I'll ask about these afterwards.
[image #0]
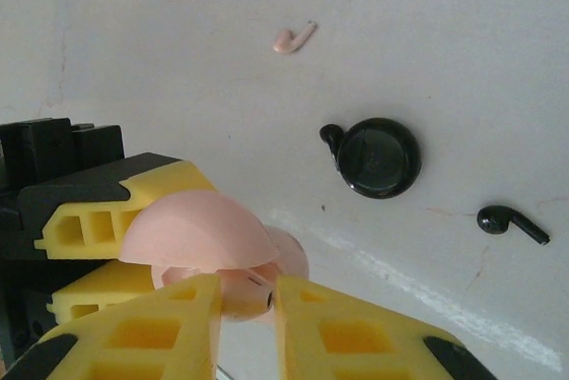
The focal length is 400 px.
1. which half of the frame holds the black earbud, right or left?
right
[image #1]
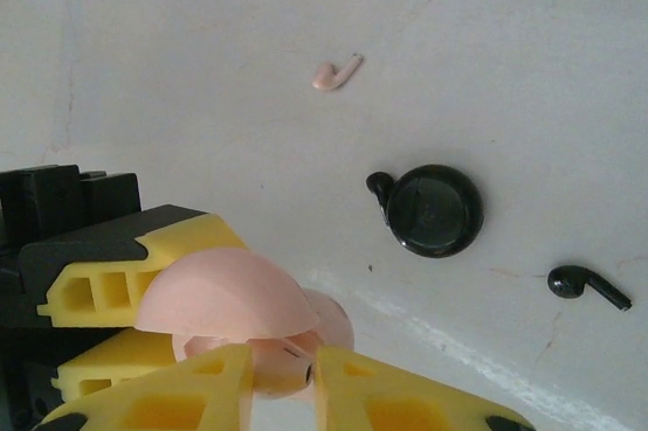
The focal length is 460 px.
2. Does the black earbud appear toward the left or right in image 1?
right
